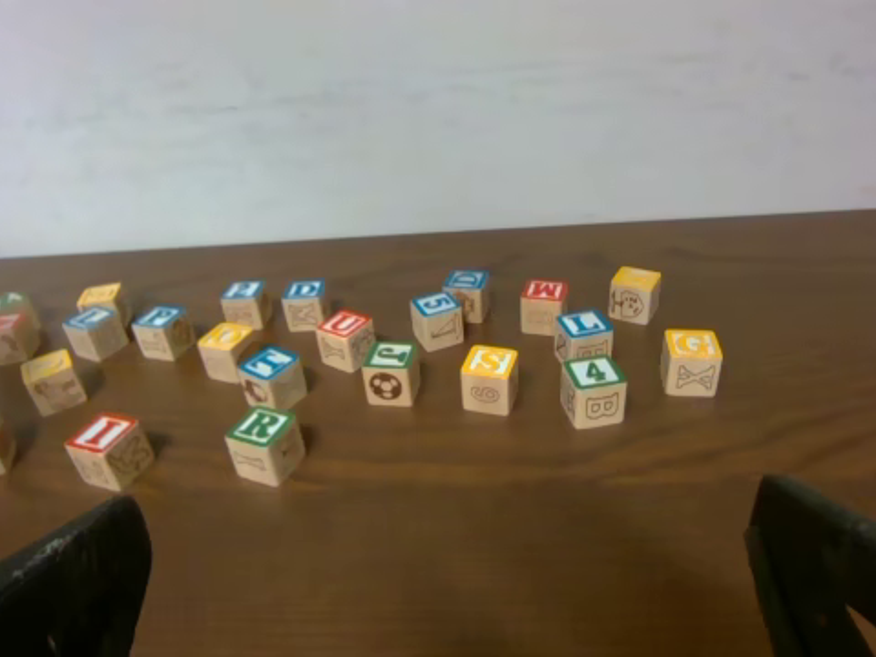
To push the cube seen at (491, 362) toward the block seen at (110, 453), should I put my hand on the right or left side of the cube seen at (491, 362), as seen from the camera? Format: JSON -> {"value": "right"}
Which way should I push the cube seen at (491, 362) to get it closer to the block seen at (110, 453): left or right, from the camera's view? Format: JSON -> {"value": "left"}
